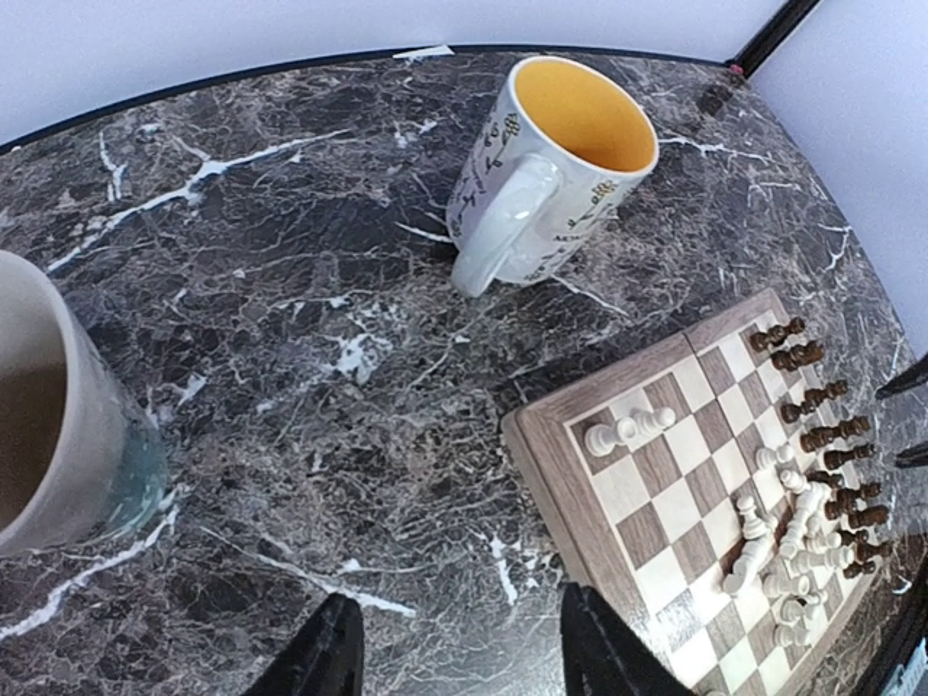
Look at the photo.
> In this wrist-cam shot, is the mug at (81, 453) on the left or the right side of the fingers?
Left
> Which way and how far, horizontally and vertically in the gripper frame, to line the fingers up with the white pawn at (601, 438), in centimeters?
Right: 7.6 centimeters, down: 6.0 centimeters
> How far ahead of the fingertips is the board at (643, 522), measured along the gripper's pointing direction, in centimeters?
13.4 centimeters
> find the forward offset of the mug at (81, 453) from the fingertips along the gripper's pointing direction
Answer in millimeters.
23 millimeters
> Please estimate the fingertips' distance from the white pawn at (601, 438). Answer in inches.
7.1 inches
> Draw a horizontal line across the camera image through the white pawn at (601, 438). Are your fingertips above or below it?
Below
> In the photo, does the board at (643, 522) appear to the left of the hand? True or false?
False
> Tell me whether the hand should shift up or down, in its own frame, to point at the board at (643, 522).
Down
